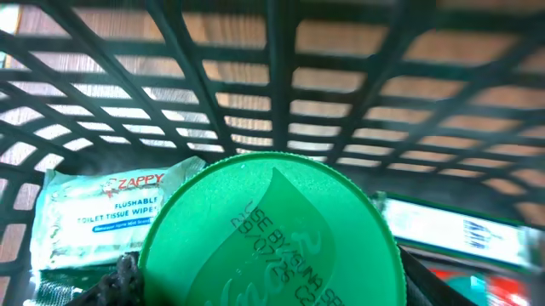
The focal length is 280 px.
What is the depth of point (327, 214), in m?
0.073
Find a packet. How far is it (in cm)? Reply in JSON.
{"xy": [97, 211], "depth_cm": 18.7}
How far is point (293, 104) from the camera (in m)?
0.130
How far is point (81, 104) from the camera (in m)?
0.156
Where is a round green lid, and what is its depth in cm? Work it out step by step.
Pixel: (269, 236)
Edge pixels: (151, 229), (387, 229)
Span in the image = 387 − 151 = 236 px
Actual span ≈ 6.4 cm
Depth = focal length × actual span / span in the image = 280 × 6.4 / 236 = 7.6 cm
